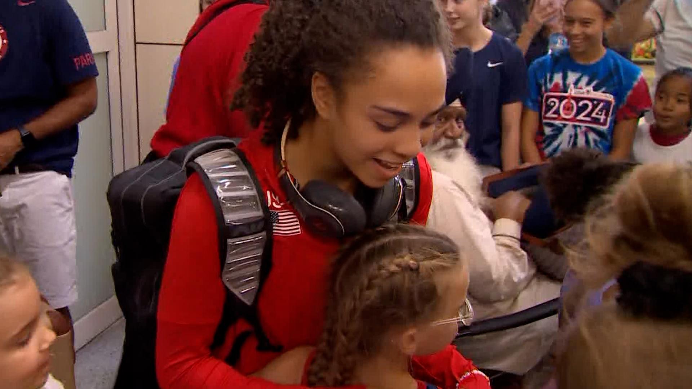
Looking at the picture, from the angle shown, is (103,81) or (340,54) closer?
(340,54)

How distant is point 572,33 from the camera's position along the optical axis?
7.67 feet

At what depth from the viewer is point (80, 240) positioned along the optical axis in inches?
101

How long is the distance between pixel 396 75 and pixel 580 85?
5.53 feet

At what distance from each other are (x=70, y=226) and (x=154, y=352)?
1093mm

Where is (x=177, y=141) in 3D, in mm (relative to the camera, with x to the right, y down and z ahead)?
(-360, -113, 1395)

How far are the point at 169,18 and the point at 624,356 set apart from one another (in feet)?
7.89

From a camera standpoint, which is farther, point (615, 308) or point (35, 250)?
point (35, 250)

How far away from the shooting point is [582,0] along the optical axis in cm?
232

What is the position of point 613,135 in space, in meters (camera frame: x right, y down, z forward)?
(0.98, -0.22, 2.38)

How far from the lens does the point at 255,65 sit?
0.99 m

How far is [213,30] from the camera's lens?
1373 mm

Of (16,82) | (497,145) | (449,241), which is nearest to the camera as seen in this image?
(449,241)

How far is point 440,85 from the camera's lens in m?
0.90

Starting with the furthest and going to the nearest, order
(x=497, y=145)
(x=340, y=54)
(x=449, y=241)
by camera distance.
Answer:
(x=497, y=145) > (x=449, y=241) > (x=340, y=54)

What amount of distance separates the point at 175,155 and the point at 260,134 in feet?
0.60

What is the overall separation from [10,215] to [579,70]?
197 centimetres

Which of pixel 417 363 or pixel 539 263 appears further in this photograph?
pixel 539 263

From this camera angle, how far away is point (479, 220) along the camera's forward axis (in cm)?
160

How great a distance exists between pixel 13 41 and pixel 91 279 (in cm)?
115

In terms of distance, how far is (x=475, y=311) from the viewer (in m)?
1.76

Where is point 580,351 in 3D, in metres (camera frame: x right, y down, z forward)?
(0.28, 0.19, 0.79)

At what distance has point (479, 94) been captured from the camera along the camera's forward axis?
7.48ft
